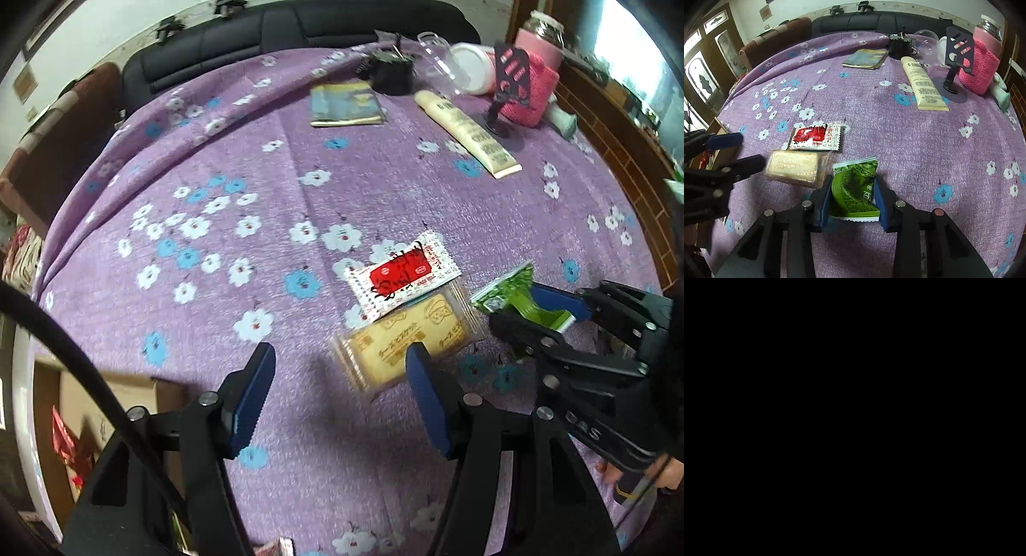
I want the one farther from the camera, the surface at [441, 193] or the surface at [348, 346].
surface at [441, 193]
Looking at this photo, is the surface at [404, 436] farther from the camera than the surface at [404, 221]? (Y/N)
N
Need to know the nearer one: the box @ [132, 391] or the surface at [234, 415].
surface at [234, 415]
